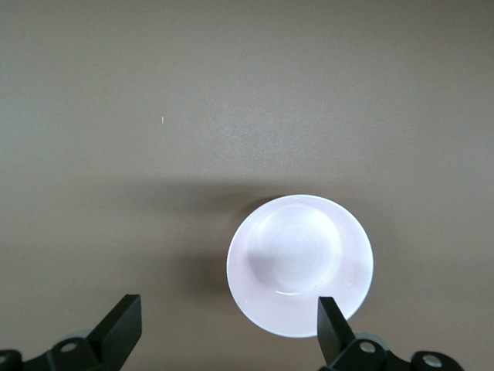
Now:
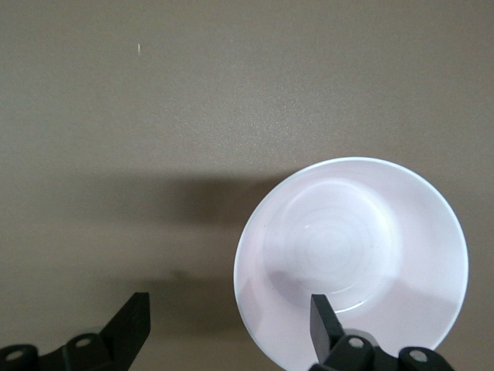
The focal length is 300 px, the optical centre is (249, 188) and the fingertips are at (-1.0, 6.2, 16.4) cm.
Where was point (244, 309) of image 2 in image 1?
[233, 288]
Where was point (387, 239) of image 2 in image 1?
[333, 244]
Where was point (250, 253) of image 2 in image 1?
[238, 252]
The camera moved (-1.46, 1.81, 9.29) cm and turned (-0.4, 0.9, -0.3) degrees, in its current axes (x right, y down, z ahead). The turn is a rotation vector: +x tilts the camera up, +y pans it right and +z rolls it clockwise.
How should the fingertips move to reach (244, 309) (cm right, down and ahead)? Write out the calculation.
Same point in image 1: (233, 288)
Lens distortion: small
Without the rotation = (233, 288) rotated by (0.4, -0.9, 0.3) degrees = (228, 286)
Parallax in y = 286 - 309 = -23 px
Pixels from centre = 286 - 188 = 98 px
Depth = (focal length * move down - pixels from centre * move ahead) / parallax = (300 * 1.81 - 98 * 9.29) / (-23) = (543 - 910.42) / (-23) = -367.42 / (-23) = 16.0 cm
Right of the camera = (x - centre x) * depth / focal length = (244 - 249) * 16.0 / 300 = -0.3 cm
Down from the camera = (y - centre y) * depth / focal length = (309 - 188) * 16.0 / 300 = 6.5 cm
From the fingertips = (right, down, depth) - fingertips = (-0.3, 6.5, 16.0) - (-1.0, 6.2, 16.4) = (0.7, 0.3, -0.4) cm
Would closing now pinch that exact spot? yes
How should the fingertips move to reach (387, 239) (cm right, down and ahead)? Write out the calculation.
Same point in image 1: (333, 244)
Lens distortion: small
Without the rotation = (333, 244) rotated by (0.4, -0.9, 0.3) degrees = (328, 242)
Parallax in x = 328 - 387 = -59 px
Pixels from centre = 328 - 249 = 79 px
Depth = (focal length * move right - pixels from centre * move ahead) / parallax = (300 * (-1.46) - 79 * 9.29) / (-59) = (-438 - 733.91) / (-59) = -1171.91 / (-59) = 19.9 cm
Right of the camera = (x - centre x) * depth / focal length = (387 - 249) * 19.9 / 300 = 9.2 cm
Down from the camera = (y - centre y) * depth / focal length = (239 - 188) * 19.9 / 300 = 3.4 cm
From the fingertips = (right, down, depth) - fingertips = (9.2, 3.4, 19.9) - (-1.0, 6.2, 16.4) = (10.2, -2.8, 3.5) cm
Would closing now pinch that exact spot? no
